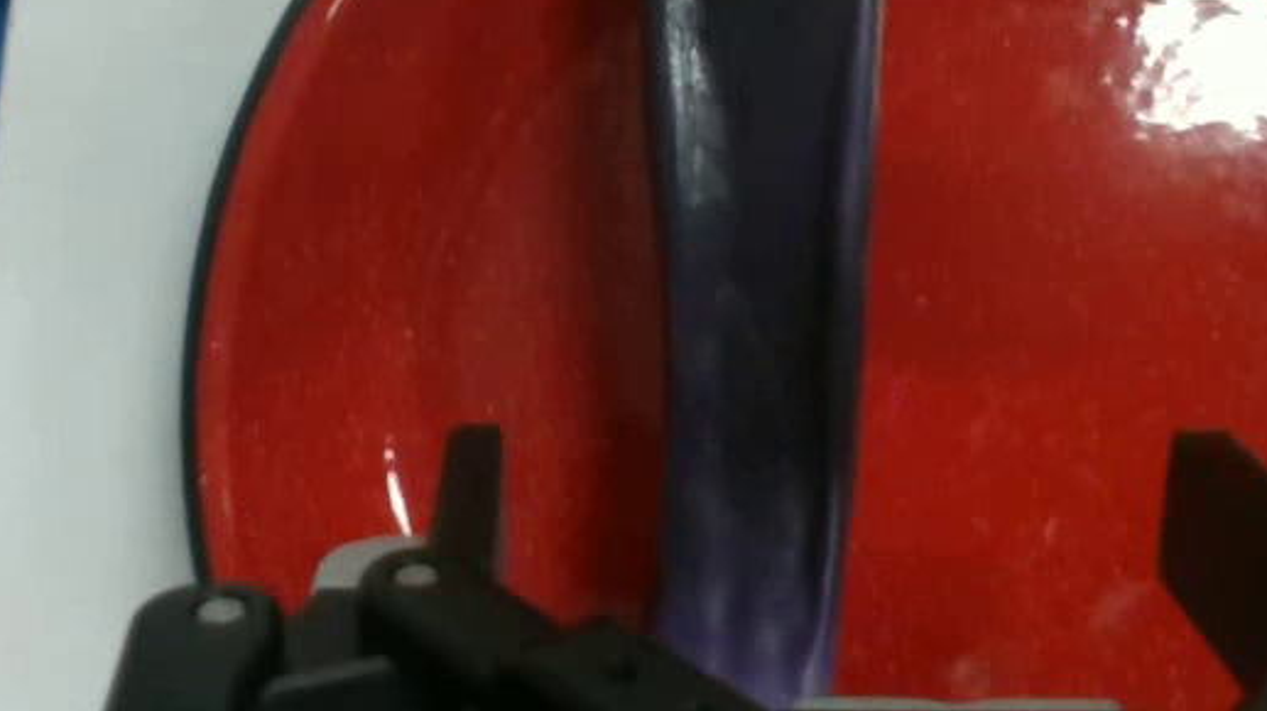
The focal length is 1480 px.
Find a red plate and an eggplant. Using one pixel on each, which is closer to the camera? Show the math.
Red plate: at (457, 177), depth ~ 26.3 cm
Eggplant: at (765, 104), depth ~ 22.7 cm
Compare the depths: 22.7 < 26.3
Answer: eggplant
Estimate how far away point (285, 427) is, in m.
0.25
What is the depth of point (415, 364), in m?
0.26
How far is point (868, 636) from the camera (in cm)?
24.7
